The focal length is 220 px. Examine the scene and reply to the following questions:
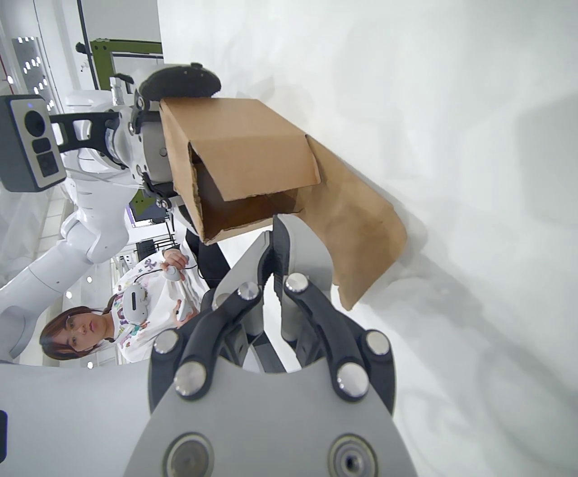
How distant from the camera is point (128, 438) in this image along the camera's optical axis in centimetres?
31.7

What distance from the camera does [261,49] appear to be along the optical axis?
0.160m

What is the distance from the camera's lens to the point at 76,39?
3459mm

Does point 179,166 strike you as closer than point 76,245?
Yes

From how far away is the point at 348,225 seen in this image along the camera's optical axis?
128 millimetres

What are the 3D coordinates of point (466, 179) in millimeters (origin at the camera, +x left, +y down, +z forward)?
(-67, -17, 75)

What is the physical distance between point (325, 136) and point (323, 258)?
0.257ft

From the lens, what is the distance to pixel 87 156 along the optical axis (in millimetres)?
266

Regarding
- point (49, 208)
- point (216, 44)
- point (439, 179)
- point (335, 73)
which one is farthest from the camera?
point (49, 208)

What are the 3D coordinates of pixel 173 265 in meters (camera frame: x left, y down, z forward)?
(0.430, 0.156, 0.835)

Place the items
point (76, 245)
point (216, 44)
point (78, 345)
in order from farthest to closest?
point (78, 345)
point (76, 245)
point (216, 44)

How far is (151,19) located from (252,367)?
172.2 cm

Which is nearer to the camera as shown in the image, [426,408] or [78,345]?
[426,408]

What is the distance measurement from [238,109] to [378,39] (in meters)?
0.099

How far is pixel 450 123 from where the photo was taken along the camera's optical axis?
7.4cm

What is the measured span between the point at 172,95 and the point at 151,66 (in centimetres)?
2.1

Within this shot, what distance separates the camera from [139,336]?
2.559ft

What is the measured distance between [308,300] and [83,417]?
1.586 feet

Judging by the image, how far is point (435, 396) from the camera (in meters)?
0.107

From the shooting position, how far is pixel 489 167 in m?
0.068

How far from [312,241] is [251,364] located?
1.705 ft

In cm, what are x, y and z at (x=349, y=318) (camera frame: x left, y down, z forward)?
(-2.4, 3.4, 7.7)
